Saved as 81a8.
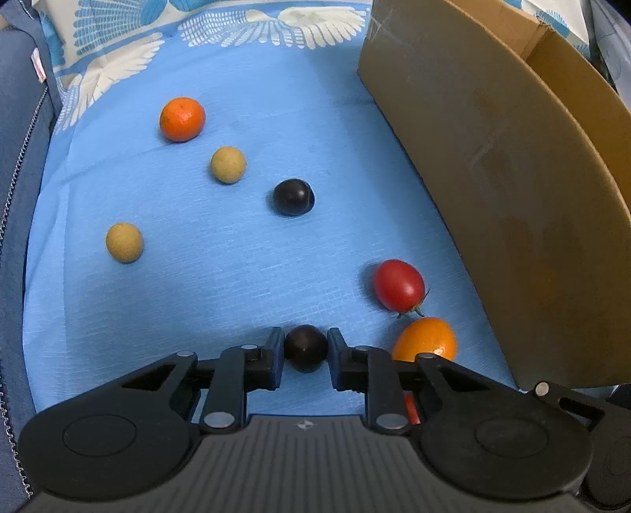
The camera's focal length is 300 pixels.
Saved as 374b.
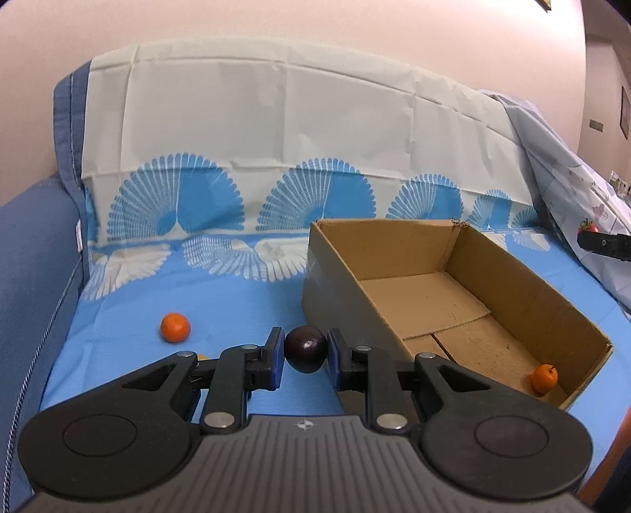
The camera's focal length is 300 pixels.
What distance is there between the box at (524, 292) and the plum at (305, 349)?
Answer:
The estimated distance from the plum at (305, 349) to the box at (524, 292) is 38 centimetres.
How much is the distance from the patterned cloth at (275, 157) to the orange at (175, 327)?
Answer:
The orange at (175, 327) lies at a distance from the patterned cloth at (275, 157) of about 37 centimetres.
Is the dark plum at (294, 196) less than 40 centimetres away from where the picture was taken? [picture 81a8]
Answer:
yes
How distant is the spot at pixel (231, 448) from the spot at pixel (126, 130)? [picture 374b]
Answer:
From the spot at pixel (126, 130) to the spot at pixel (231, 448) it is 56 centimetres.
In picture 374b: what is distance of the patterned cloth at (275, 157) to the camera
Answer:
Seen from the camera, the patterned cloth at (275, 157) lies at a depth of 54 centimetres.
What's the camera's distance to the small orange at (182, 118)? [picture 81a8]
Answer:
The photo places the small orange at (182, 118) at a depth of 20 centimetres.
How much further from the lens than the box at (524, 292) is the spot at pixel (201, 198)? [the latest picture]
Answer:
Relative to the camera, the spot at pixel (201, 198) is deeper than the box at (524, 292) by 17 centimetres.
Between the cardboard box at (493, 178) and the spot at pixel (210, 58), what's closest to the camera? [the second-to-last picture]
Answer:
Checking the cardboard box at (493, 178) against the spot at pixel (210, 58), the one with less depth is the cardboard box at (493, 178).
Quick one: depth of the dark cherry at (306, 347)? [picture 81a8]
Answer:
The dark cherry at (306, 347) sits 14 centimetres from the camera.
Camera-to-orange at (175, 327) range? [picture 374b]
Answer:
Seen from the camera, the orange at (175, 327) lies at a depth of 33 centimetres.
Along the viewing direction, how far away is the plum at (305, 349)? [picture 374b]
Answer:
The depth of the plum at (305, 349) is 14 centimetres.
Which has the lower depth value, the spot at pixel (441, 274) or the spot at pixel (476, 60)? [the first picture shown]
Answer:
Of the two, the spot at pixel (441, 274) and the spot at pixel (476, 60), the one nearest the camera is the spot at pixel (476, 60).
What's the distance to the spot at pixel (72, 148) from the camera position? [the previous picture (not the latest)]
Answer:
The camera's distance to the spot at pixel (72, 148) comes out to 21 centimetres.
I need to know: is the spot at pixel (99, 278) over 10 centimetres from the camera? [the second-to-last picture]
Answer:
yes
